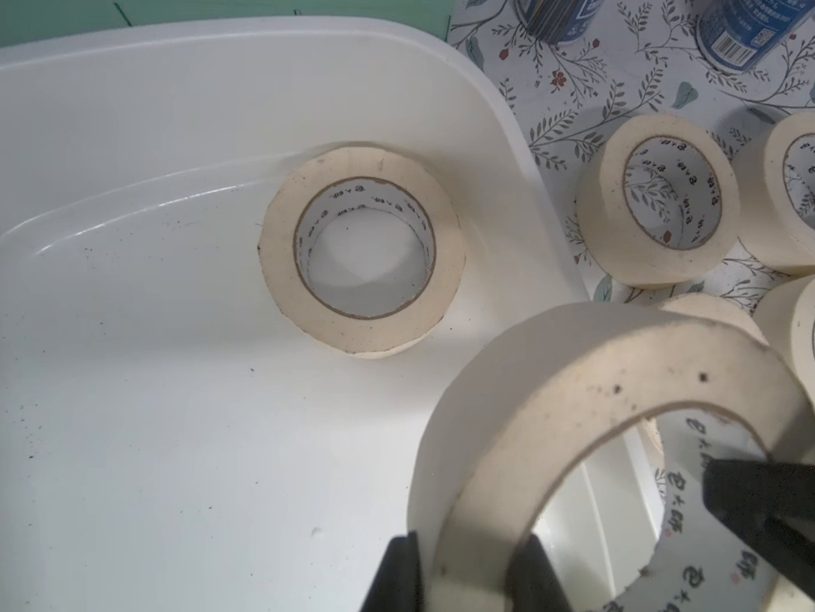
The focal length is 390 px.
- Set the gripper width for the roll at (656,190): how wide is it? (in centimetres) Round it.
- Close to 12 centimetres.
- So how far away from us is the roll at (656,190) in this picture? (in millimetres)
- It's roughly 317 millimetres from the lens.
